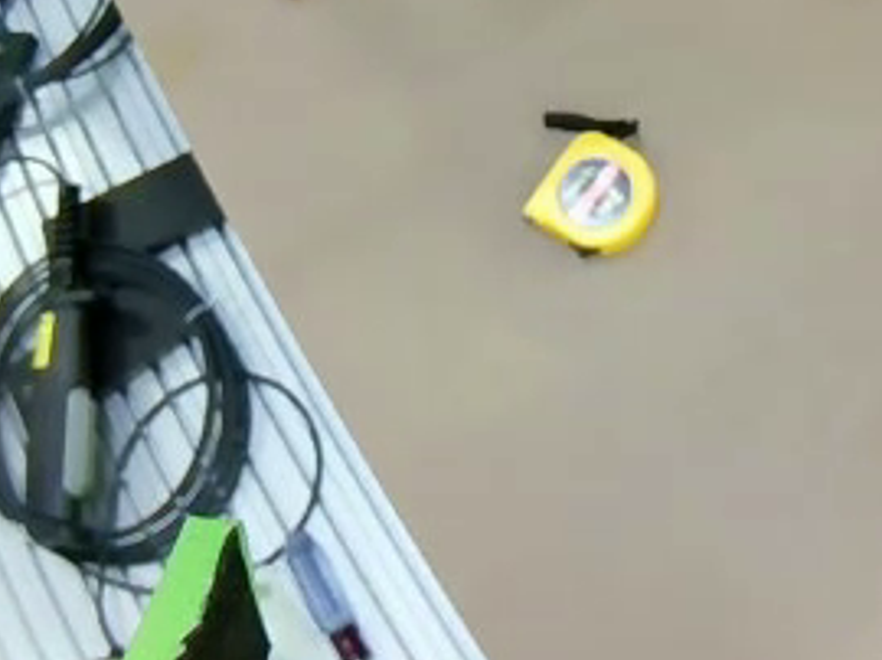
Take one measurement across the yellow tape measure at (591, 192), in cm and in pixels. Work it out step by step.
Physical size ≈ 7.1 cm
Edges: (584, 253), (600, 123)
Size in the image = √((600 - 584)² + (253 - 123)²) = 131 px
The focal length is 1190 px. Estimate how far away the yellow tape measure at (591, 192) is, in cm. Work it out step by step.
Depth = focal length · physical size / size in the image = 1190 · 7.1 / 131 = 64.5 cm
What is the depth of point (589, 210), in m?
0.615
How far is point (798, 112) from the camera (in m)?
0.641
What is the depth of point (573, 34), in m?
0.677
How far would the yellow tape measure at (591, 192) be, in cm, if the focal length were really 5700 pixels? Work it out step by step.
Depth = focal length · physical size / size in the image = 5700 · 7.1 / 131 = 308.9 cm
